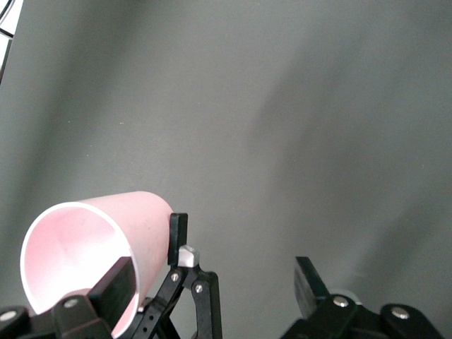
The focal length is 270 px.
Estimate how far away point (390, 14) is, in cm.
46.6
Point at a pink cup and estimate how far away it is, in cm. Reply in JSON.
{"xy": [75, 240], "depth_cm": 19.1}
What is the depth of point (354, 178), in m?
0.542
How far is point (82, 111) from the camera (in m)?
0.535
